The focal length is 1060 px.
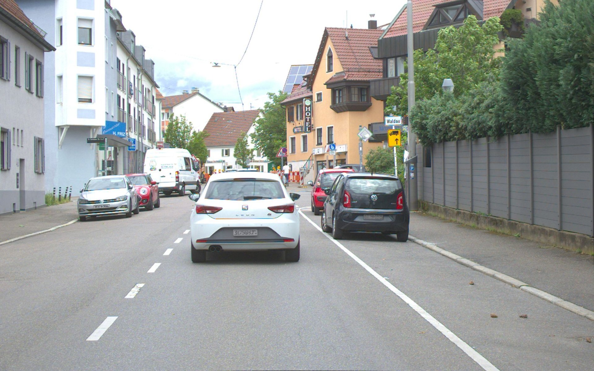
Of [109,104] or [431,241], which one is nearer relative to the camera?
[431,241]

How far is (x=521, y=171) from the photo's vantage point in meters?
22.4

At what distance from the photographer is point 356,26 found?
78964 mm

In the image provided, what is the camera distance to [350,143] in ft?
253

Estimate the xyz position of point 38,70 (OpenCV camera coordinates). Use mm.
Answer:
(-9909, -4271, 40923)

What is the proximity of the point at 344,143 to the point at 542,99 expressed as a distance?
4848cm

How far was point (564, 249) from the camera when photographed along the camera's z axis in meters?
18.9

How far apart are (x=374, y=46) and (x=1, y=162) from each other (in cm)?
4741

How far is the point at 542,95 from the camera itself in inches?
762

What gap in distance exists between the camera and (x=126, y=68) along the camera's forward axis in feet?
228

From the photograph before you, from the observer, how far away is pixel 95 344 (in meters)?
9.40

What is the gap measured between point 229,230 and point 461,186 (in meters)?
14.1

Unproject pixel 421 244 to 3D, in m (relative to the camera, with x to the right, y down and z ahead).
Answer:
(2.64, 1.30, 22.13)

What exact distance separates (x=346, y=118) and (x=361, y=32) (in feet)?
22.1

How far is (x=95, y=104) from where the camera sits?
5709 cm

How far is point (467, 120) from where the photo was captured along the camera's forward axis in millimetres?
26490

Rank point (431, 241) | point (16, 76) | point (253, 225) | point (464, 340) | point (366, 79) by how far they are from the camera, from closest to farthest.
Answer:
point (464, 340), point (253, 225), point (431, 241), point (16, 76), point (366, 79)

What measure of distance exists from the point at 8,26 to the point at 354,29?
45790 mm

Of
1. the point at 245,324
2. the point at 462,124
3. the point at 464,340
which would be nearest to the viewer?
the point at 464,340

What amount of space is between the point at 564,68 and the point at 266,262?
602cm

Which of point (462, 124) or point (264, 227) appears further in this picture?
point (462, 124)

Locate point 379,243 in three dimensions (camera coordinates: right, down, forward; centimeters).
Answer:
(174, 128, 2190)

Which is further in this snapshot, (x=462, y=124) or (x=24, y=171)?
(x=24, y=171)
